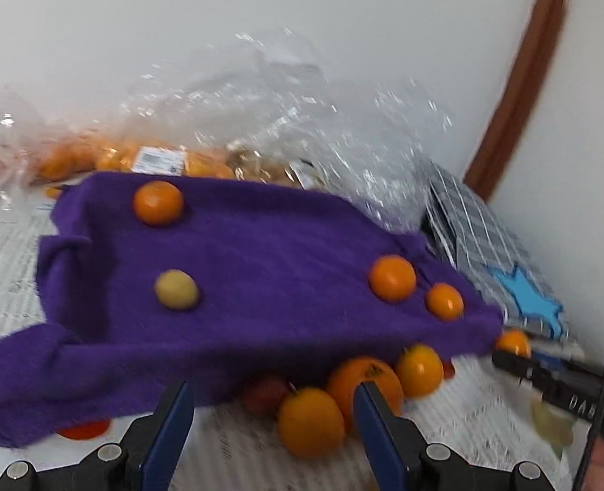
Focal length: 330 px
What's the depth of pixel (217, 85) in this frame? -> Roughly 39.6 cm
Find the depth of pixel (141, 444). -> Roughly 6.6 cm
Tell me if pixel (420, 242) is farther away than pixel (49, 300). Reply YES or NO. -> YES
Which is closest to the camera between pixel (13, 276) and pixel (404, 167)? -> Pixel (13, 276)
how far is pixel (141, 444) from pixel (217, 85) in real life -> Roughly 42.9 cm
